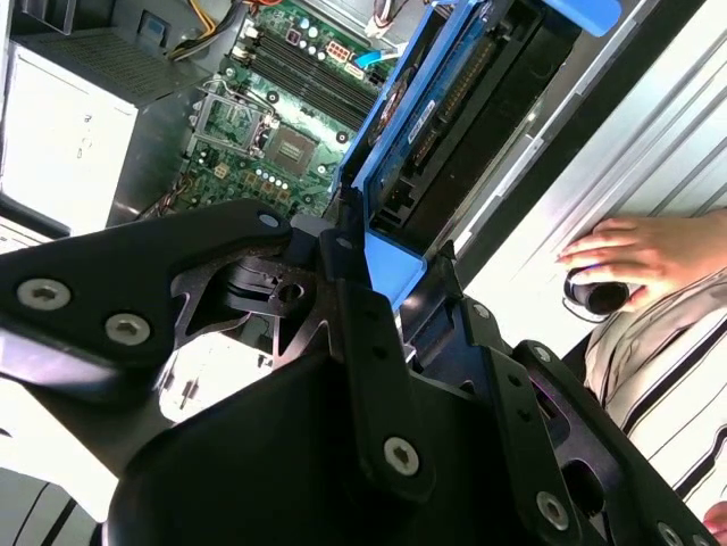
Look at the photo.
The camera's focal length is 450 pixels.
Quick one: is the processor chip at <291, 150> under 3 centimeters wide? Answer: no
